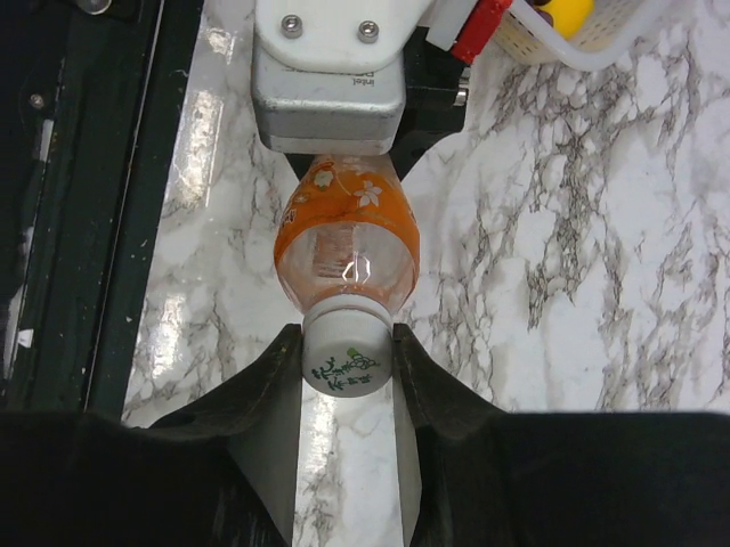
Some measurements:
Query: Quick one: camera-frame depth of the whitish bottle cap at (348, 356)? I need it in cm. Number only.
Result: 13.4
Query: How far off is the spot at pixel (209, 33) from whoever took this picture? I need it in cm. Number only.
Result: 40.2
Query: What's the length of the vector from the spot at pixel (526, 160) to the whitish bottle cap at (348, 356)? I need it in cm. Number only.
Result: 39.0
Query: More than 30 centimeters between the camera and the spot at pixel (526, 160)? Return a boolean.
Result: True
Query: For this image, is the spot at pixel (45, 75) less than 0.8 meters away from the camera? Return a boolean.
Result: True
